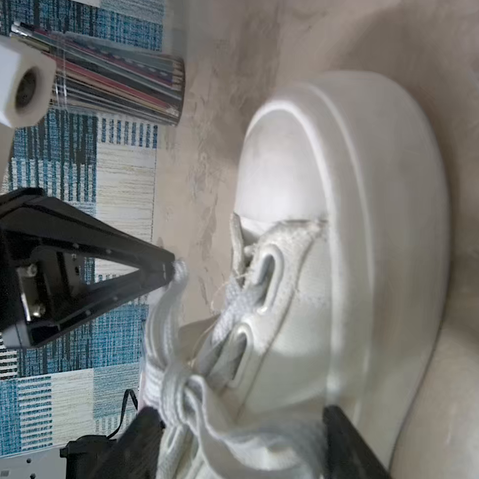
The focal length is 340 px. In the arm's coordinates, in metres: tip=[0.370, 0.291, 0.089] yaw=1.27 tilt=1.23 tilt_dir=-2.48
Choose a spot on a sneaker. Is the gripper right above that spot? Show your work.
Sneaker: pixel (322, 332)
Spot straight below the gripper: (242, 427)
Error right in the image ≈ 0.010 m
Error up in the image ≈ 0.025 m
Image right, in the arm's axes = (cos(yaw), sin(yaw)) = (cos(1.27), sin(1.27)) = (0.296, 0.955)
Image up, in the arm's axes = (-sin(yaw), cos(yaw)) = (-0.955, 0.296)
Move = error right × image right + error up × image up = 0.010 × (0.296, 0.955) + 0.025 × (-0.955, 0.296) = (-0.021, 0.017) m
Goal = tip + move = (0.370, 0.291) + (-0.021, 0.017) = (0.349, 0.308) m
Length of the move = √((-0.021)² + 0.017²) = 0.027 m
Lined up (within 0.02 m)? 0.027 ≥ 0.02, so no
